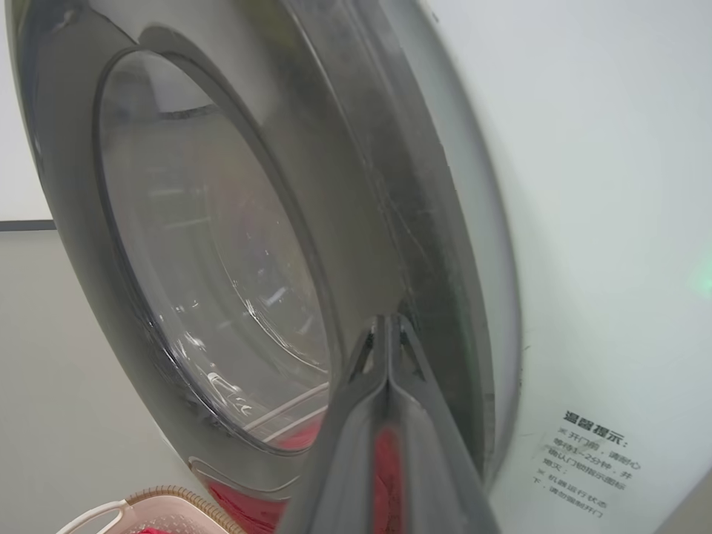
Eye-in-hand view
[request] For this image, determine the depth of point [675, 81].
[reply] 8.1cm
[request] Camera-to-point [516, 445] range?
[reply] 15.3cm
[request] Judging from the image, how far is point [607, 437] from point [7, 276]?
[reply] 153.0cm
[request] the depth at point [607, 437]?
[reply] 12.6cm
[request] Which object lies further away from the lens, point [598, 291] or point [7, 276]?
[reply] point [7, 276]
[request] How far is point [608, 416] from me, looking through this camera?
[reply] 12.3cm
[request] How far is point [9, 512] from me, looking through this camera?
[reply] 54.3cm
